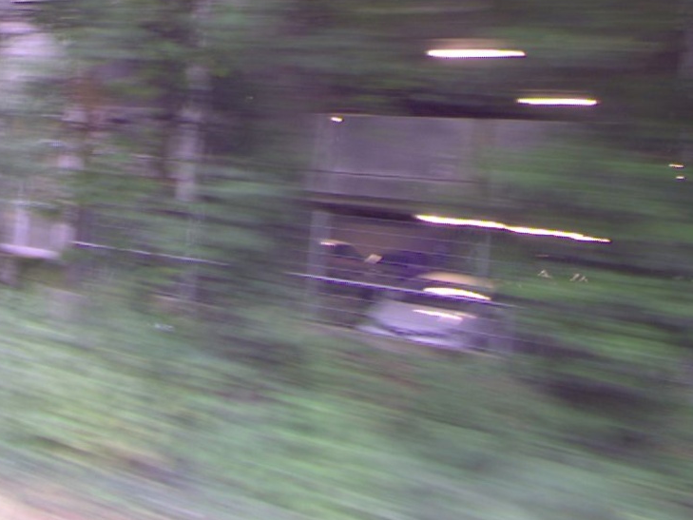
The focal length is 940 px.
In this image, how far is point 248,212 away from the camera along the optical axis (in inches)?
210

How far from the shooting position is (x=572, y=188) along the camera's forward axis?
4415mm

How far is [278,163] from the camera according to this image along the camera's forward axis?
17.3 ft

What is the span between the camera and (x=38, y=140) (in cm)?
469

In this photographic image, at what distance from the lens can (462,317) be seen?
46.9 feet

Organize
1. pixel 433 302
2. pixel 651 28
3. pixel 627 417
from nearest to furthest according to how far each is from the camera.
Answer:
1. pixel 651 28
2. pixel 627 417
3. pixel 433 302

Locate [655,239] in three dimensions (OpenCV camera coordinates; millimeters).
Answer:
(1323, -96, 4323)

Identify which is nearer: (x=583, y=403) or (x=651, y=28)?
(x=651, y=28)

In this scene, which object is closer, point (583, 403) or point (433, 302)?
point (583, 403)

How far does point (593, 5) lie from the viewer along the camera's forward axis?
12.7 feet

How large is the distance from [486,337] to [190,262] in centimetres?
1054

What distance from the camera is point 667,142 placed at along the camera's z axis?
4342mm

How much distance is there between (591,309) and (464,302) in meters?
9.32

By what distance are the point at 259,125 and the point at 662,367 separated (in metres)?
2.43

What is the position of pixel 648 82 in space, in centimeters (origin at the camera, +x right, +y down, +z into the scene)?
(136, -79, 450)

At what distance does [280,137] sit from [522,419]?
4.80m

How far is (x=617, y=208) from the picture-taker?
13.8 feet

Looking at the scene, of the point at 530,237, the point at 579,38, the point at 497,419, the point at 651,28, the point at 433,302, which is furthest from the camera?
the point at 433,302

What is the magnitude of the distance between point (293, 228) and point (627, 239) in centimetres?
185

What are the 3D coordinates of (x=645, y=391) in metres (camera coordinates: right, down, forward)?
(1.43, 0.61, 4.86)

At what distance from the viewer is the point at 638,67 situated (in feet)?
16.4

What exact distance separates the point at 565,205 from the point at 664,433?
3.85ft

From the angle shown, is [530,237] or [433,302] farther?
[433,302]
